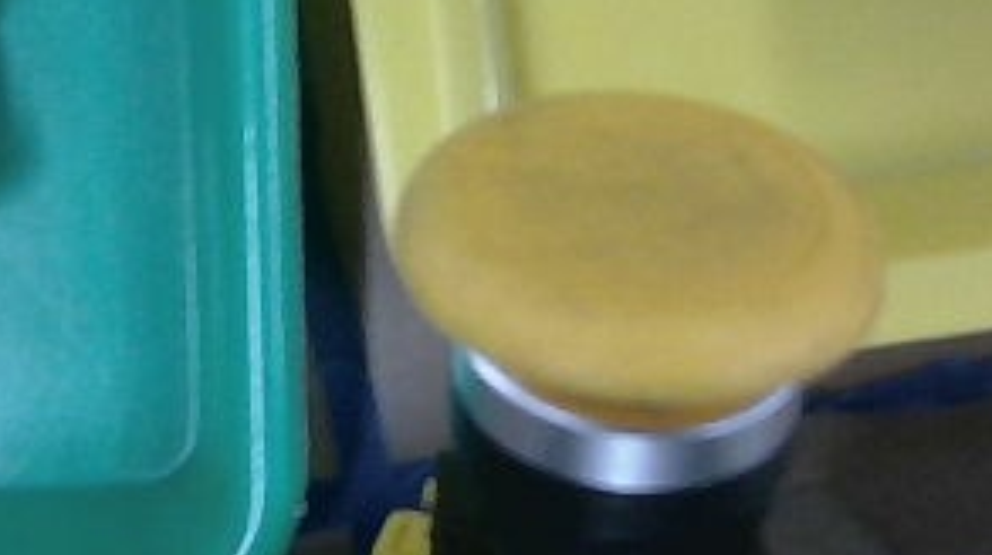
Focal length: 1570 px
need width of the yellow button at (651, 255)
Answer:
4.0 centimeters.
